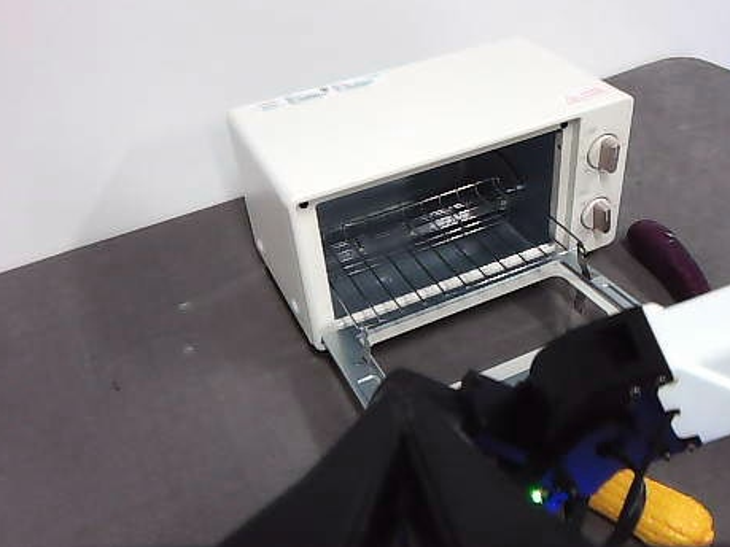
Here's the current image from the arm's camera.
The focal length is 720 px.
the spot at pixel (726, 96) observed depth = 109.0cm
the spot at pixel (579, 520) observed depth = 45.6cm
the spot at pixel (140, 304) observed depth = 83.4cm
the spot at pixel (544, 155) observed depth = 72.3cm
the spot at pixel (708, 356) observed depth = 36.3cm
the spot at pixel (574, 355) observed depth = 39.7cm
